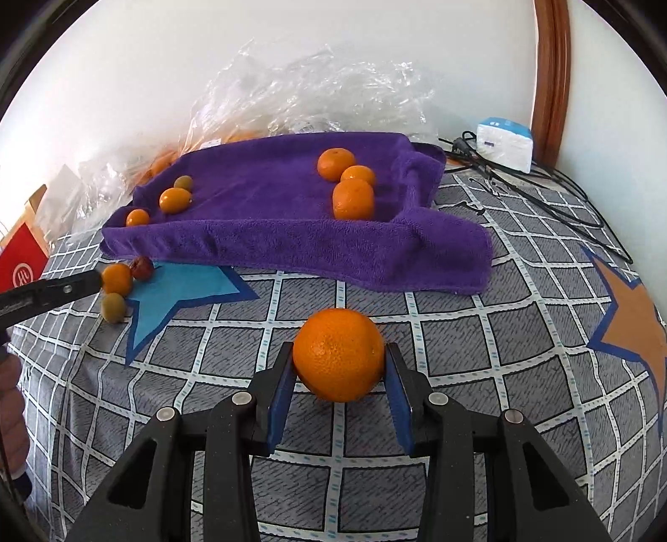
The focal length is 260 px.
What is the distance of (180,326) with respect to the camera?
153mm

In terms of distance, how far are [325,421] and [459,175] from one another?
0.927 ft

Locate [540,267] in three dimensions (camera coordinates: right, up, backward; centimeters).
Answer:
(15.9, 0.5, -15.3)

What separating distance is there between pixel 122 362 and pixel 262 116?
0.410 m

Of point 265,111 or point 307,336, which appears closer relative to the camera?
point 307,336

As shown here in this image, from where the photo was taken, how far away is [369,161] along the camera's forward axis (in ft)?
0.939

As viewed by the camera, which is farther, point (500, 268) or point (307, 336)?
point (500, 268)

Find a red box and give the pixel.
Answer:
(19,261)

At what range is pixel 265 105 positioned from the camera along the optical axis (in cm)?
36.7

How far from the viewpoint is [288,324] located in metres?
0.148

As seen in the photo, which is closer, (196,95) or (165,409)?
(165,409)

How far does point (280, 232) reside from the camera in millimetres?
160

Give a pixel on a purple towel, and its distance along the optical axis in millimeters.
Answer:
[272,232], 161 millimeters

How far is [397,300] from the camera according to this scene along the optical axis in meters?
0.152

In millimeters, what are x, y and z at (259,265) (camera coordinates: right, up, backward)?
(-52, 4, -179)

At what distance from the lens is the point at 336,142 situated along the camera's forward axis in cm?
29.7

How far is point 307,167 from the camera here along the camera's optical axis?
29.6cm

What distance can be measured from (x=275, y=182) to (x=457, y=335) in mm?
239

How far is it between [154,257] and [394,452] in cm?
24.1
